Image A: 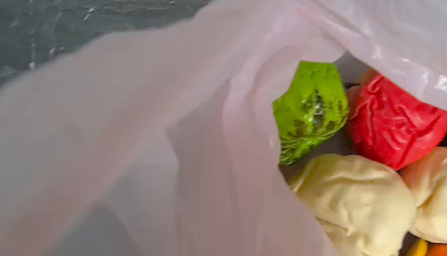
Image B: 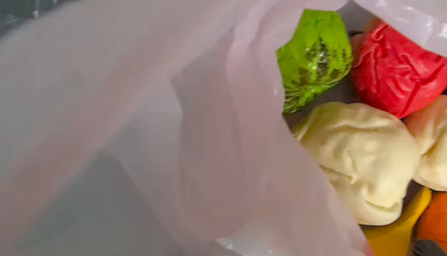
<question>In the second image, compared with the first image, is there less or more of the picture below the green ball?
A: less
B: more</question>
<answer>B</answer>
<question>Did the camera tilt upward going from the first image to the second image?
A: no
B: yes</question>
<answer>A</answer>
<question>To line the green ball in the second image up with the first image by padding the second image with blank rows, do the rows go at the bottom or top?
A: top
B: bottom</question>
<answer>A</answer>
